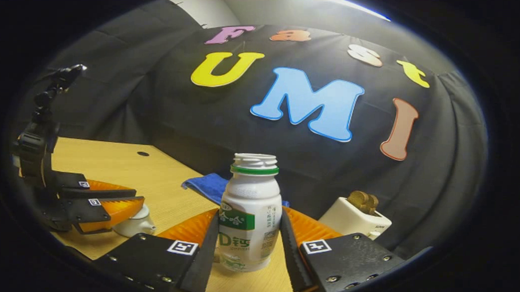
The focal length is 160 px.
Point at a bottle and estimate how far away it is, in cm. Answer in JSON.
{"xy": [250, 188], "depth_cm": 12.0}
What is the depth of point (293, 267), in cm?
7.3
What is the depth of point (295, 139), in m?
0.507
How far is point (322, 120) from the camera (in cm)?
46.8
